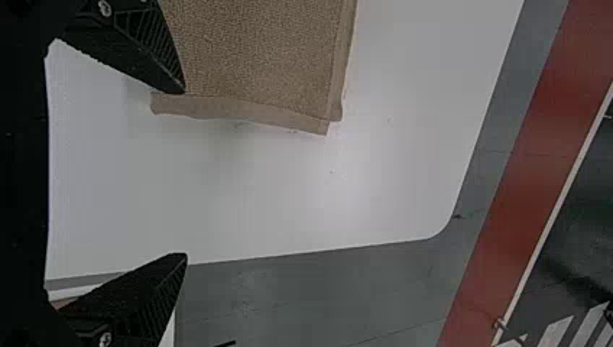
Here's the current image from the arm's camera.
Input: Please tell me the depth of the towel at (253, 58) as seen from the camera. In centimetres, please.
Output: approximately 25.9 cm
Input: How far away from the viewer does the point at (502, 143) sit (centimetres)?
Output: approximately 184.4 cm
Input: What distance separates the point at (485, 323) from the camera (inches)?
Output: approximately 101.4 in
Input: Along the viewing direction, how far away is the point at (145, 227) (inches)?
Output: approximately 10.5 in
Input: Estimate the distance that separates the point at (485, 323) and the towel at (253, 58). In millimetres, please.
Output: approximately 3065 mm
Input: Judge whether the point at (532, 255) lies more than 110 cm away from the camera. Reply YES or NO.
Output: YES
